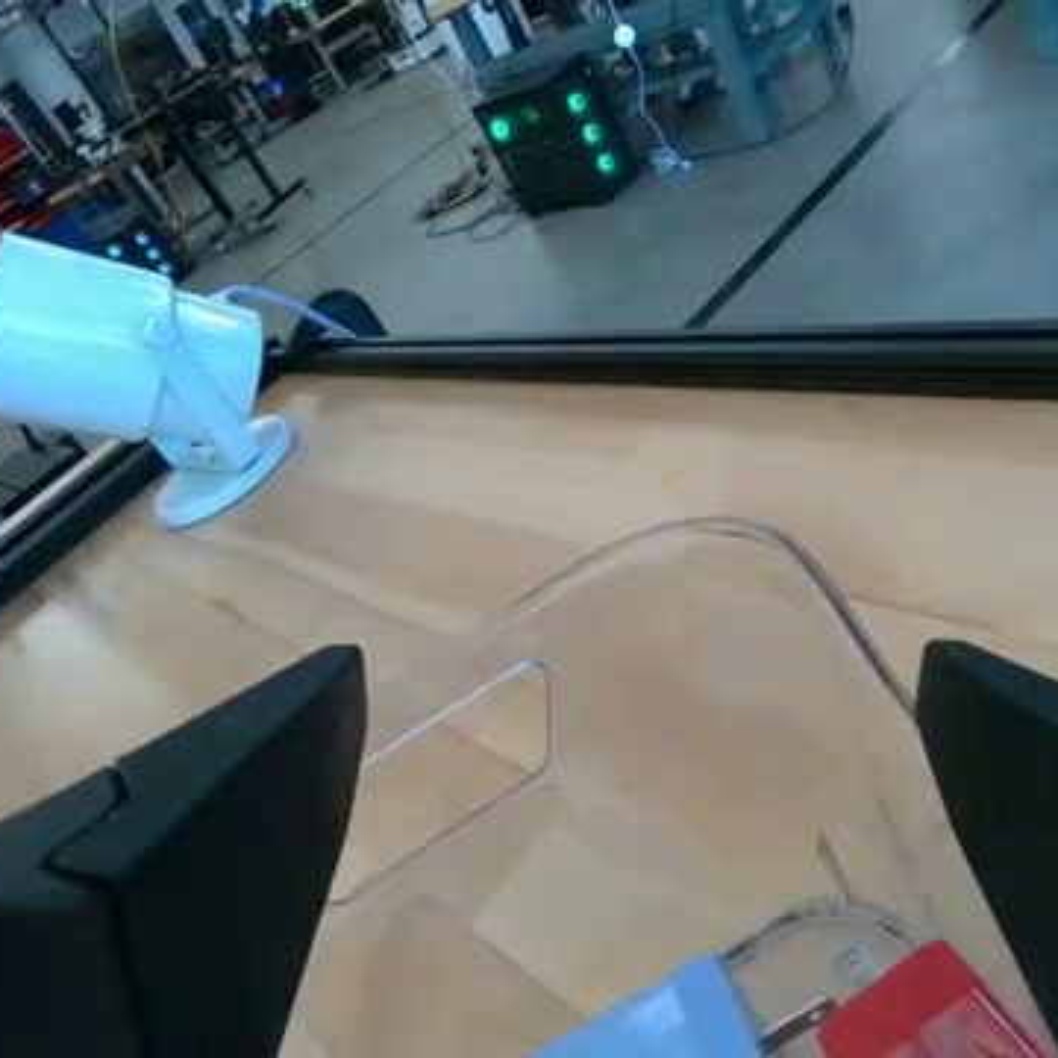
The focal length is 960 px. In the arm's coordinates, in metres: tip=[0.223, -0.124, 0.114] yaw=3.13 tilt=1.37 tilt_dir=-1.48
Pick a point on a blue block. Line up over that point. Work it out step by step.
Blue block: at (689, 1018)
Spot straight below the gripper: below the picture
Gap right in the picture ≈ -0.045 m
Gap up in the picture ≈ 0.032 m
Picture right, in the arm's axes = (cos(yaw), sin(yaw)) = (cos(3.13), sin(3.13)) = (-1.000, 0.012)
Picture up, in the arm's axes = (-sin(yaw), cos(yaw)) = (-0.012, -1.000)
Move = gap right × picture right + gap up × picture up = -0.045 × (-1.000, 0.012) + 0.032 × (-0.012, -1.000) = (0.045, -0.033) m
New position = tip + move = (0.223, -0.124) + (0.045, -0.033) = (0.268, -0.157) m
Distance to move = √(0.045² + (-0.033)²) = 0.056 m
Lined up before the move (within 0.02 m)? 0.056 ≥ 0.02, so no
